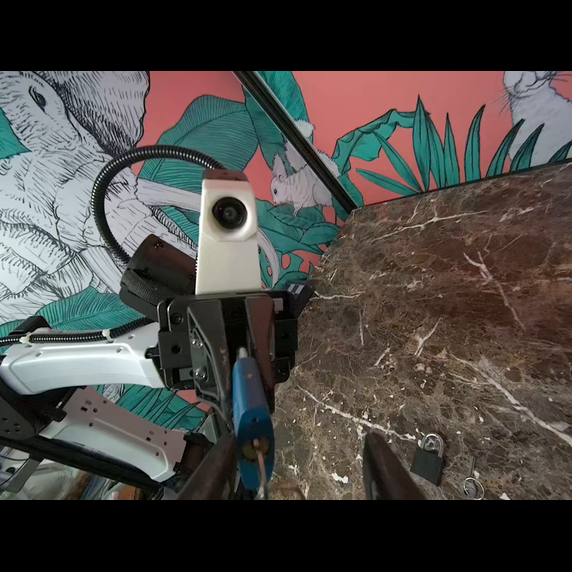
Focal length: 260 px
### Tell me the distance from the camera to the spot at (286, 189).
Approximately 83.9 cm.

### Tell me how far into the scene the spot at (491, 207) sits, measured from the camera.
Approximately 45.0 cm.

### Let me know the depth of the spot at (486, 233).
Approximately 42.7 cm.

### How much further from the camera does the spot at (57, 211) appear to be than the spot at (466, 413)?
Approximately 32.2 cm.

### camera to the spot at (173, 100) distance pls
Approximately 69.4 cm.

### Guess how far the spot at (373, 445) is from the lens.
Approximately 7.8 cm.

